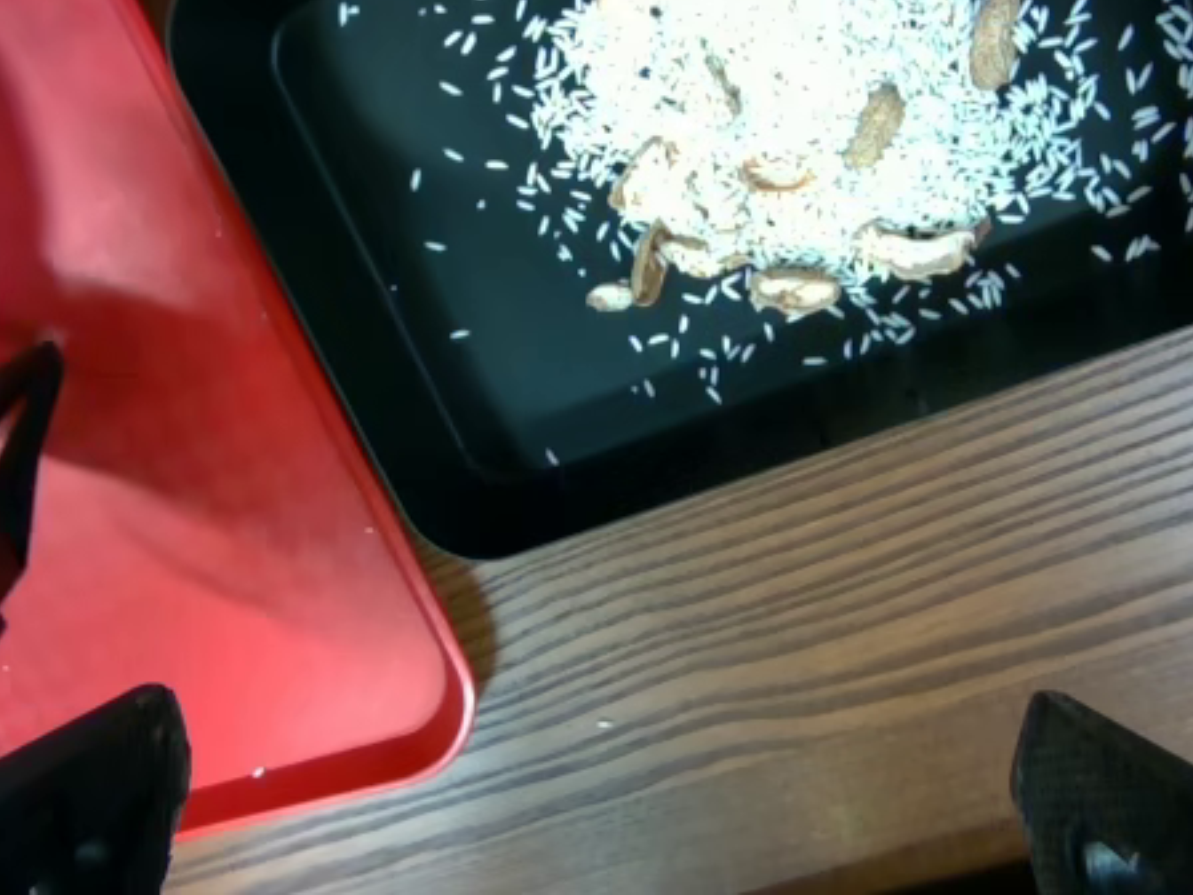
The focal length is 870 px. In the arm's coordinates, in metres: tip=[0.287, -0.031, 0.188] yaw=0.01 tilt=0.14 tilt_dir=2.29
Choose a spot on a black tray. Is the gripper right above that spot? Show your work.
Black tray: pixel (326, 113)
Going straight down, the gripper lands at: (658, 330)
Gap right in the image ≈ -0.104 m
Gap up in the image ≈ 0.067 m
Image right, in the arm's axes = (cos(yaw), sin(yaw)) = (cos(0.01), sin(0.01)) = (1.000, 0.010)
Image up, in the arm's axes = (-sin(yaw), cos(yaw)) = (-0.010, 1.000)
Move = gap right * image right + gap up * image up = -0.104 * (1.000, 0.010) + 0.067 * (-0.010, 1.000) = (-0.105, 0.066) m
New position = tip + move = (0.287, -0.031) + (-0.105, 0.066) = (0.182, 0.035) m
Distance to move = sqrt((-0.105)^2 + 0.066^2) = 0.124 m
Lined up (within 0.02 m)? 0.124 >= 0.02, so no
